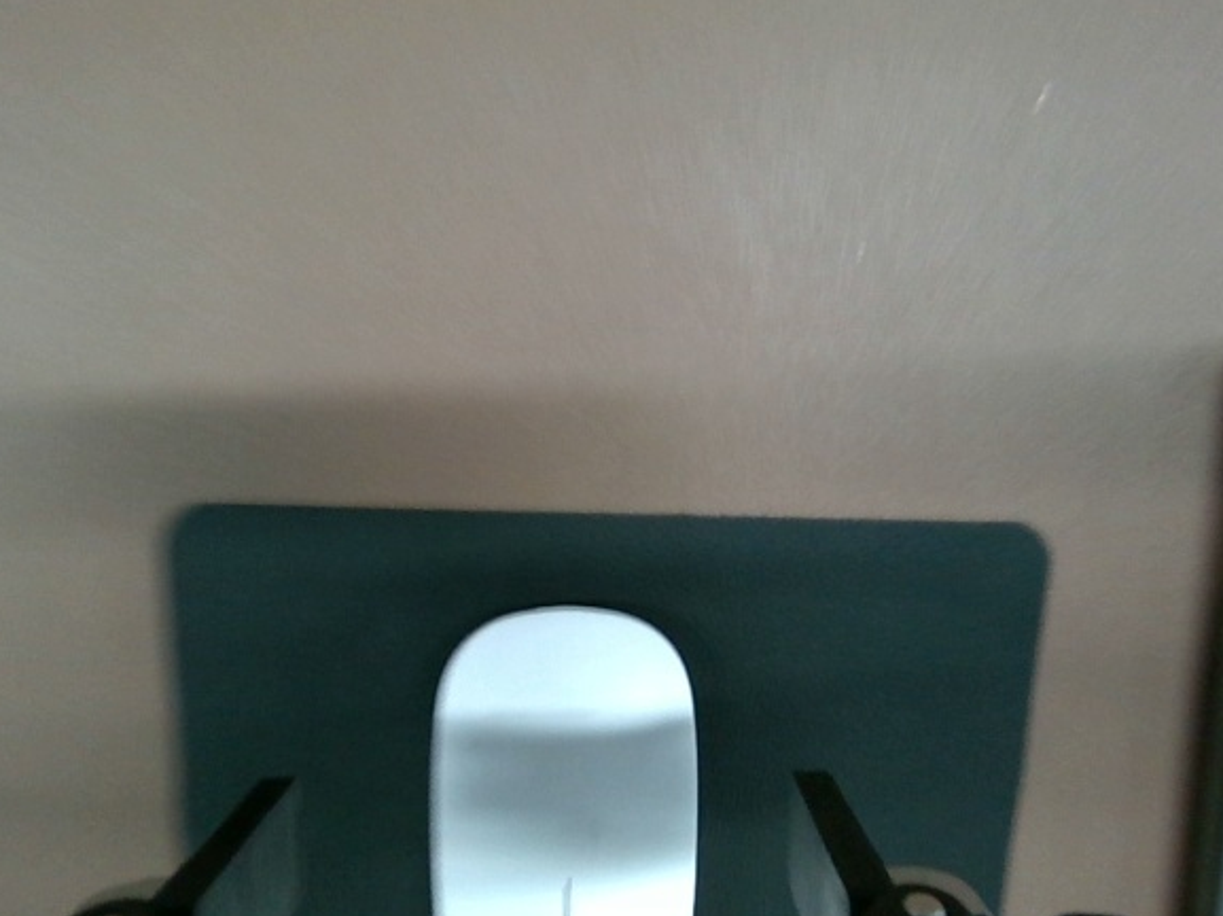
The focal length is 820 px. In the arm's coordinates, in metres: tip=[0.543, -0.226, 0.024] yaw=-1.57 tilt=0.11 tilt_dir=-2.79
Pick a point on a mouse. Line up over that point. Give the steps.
Mouse: at (564, 781)
Going straight down, the gripper lands at: (552, 750)
Gap right in the image ≈ 0.002 m
Gap up in the image ≈ -0.007 m
Image right, in the arm's axes = (cos(yaw), sin(yaw)) = (cos(-1.57), sin(-1.57)) = (0.001, -1.000)
Image up, in the arm's axes = (-sin(yaw), cos(yaw)) = (1.000, 0.001)
Move = gap right × image right + gap up × image up = 0.002 × (0.001, -1.000) + (-0.007) × (1.000, 0.001) = (-0.007, -0.002) m
Target = tip + move = (0.543, -0.226) + (-0.007, -0.002) = (0.536, -0.228) m
Length of the move = √((-0.007)² + (-0.002)²) = 0.007 m
Lined up to begin with (within 0.02 m)? 0.007 < 0.02, so yes
